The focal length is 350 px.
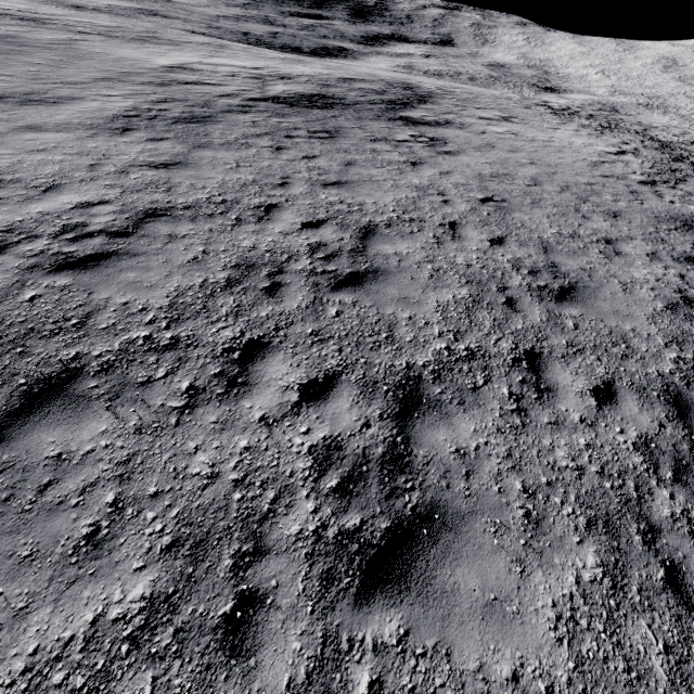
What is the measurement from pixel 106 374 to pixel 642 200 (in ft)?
51.3

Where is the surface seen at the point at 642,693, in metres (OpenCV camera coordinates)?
(2.38, 2.78, 2.79)

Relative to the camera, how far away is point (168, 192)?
7.23m

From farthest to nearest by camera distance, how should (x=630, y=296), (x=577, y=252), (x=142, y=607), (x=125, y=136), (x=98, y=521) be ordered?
(x=125, y=136) → (x=577, y=252) → (x=630, y=296) → (x=98, y=521) → (x=142, y=607)

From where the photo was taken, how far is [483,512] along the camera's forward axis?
3.58 metres

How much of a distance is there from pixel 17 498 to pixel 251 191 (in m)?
6.81

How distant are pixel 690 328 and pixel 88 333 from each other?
9855mm

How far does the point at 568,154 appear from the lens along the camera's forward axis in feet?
48.9

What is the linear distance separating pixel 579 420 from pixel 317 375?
11.5 feet

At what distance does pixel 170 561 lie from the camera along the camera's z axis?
2920 millimetres

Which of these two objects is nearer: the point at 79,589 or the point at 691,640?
the point at 79,589

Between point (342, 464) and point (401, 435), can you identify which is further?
point (401, 435)

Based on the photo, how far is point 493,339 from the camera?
5414 mm

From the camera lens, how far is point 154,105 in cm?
1164

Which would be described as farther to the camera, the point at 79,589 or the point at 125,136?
the point at 125,136

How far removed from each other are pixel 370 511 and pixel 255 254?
4560 millimetres

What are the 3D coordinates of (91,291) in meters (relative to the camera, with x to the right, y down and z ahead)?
(-3.60, -0.79, 4.89)

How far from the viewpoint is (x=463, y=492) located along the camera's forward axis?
3.69 meters

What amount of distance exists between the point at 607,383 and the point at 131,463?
6243 mm

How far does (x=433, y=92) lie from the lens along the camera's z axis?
23.4 metres

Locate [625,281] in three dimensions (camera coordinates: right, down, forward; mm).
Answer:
(5852, -1380, 7301)

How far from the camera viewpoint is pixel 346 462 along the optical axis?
372cm

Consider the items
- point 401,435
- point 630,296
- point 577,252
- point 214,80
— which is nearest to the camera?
point 401,435
